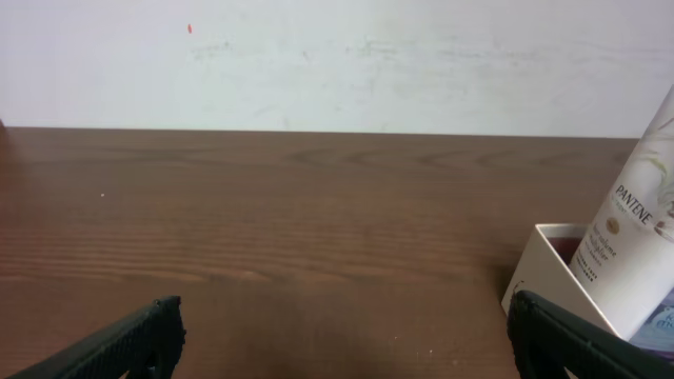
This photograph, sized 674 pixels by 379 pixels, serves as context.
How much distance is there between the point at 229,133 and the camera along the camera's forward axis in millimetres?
597

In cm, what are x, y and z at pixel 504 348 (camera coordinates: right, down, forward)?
(4.2, 4.0, 8.6)

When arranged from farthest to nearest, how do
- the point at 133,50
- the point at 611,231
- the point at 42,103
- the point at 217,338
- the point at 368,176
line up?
the point at 42,103, the point at 133,50, the point at 368,176, the point at 217,338, the point at 611,231

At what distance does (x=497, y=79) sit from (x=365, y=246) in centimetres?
39.5

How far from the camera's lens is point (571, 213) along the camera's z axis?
430mm

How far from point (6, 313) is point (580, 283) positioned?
0.438m

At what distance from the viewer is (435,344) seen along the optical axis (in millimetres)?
270

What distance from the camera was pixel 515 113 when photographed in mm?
601

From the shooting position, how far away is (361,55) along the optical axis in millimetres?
543

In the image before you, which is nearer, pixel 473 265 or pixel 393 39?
pixel 473 265

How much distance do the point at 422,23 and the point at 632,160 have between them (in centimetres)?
40.1

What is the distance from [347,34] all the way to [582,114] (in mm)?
443

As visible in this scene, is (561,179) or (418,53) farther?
(418,53)

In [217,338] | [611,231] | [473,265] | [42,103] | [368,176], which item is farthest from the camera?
[42,103]

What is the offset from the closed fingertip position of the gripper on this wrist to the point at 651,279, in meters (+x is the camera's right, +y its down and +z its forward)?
(0.172, 0.016, 0.092)

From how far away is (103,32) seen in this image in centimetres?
51.6

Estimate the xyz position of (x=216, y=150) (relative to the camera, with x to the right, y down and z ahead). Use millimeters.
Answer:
(-198, -64, 546)

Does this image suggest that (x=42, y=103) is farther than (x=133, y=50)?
Yes

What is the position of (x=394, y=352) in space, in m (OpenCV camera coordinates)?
(0.042, 0.125, 0.264)

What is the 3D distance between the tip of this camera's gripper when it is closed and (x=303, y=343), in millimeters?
195

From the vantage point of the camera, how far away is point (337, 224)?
395mm

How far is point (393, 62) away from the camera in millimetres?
550

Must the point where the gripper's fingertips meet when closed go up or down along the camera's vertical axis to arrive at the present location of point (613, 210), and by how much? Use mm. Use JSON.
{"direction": "up", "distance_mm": 22}

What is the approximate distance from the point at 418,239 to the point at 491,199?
0.461 ft

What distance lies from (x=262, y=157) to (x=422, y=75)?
0.292m

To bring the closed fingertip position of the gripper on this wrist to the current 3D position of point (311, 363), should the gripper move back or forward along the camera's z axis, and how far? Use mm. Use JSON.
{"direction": "forward", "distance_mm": 159}

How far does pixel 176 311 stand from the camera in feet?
0.304
